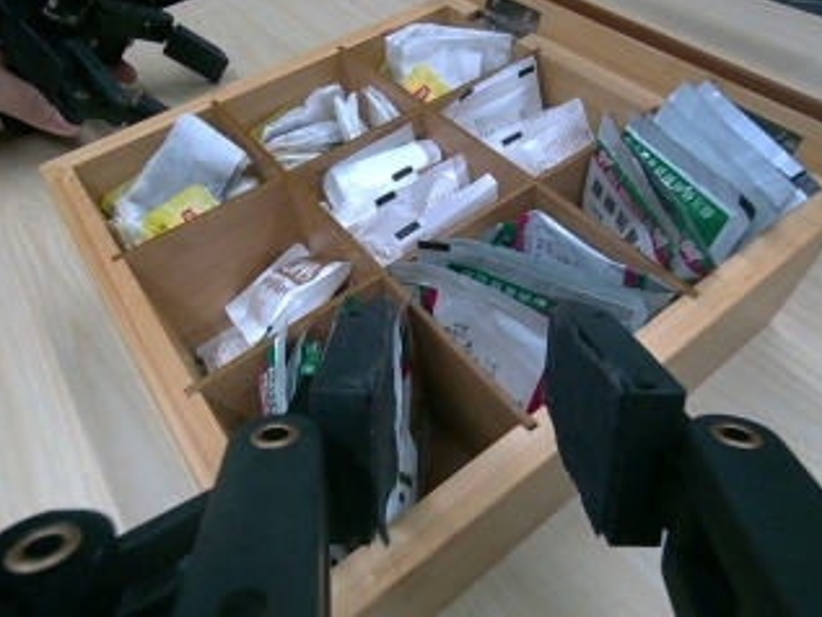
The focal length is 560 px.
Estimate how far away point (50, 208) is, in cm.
33.8
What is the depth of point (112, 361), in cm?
26.5
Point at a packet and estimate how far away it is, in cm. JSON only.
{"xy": [535, 281], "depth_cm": 17.6}
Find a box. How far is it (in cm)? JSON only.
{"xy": [169, 283], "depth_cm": 22.1}
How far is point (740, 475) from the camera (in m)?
0.062
